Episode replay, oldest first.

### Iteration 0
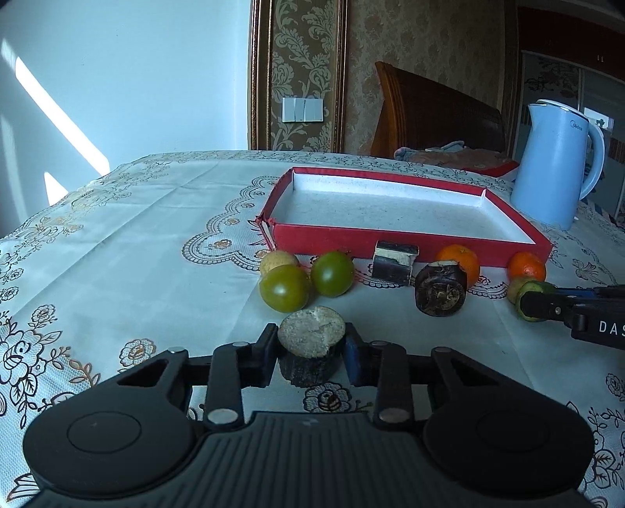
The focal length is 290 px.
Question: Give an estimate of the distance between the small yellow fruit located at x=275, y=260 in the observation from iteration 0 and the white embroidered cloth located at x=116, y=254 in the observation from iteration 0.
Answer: 17.7 cm


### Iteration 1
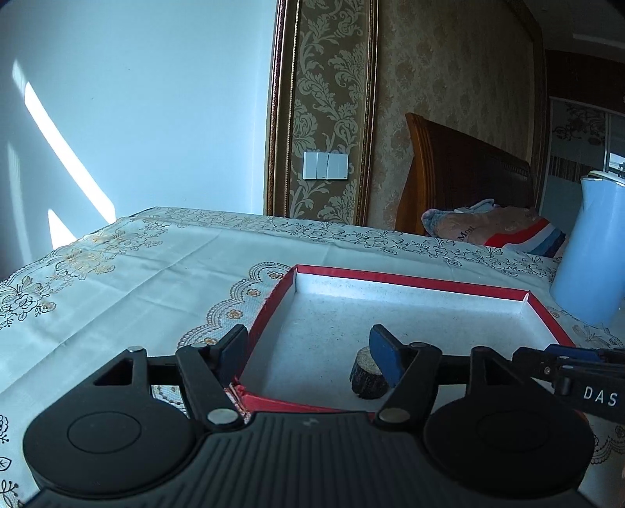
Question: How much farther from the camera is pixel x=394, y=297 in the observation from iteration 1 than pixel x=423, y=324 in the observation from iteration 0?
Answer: 13.4 cm

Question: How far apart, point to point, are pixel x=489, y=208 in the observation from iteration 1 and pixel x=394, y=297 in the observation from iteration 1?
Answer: 138.6 cm

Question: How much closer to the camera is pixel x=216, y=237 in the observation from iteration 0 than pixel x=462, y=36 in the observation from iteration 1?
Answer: 83.1 cm

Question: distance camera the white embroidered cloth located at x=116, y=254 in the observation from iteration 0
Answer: 25.6 cm

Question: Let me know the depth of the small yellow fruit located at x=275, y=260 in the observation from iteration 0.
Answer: 22.2 cm

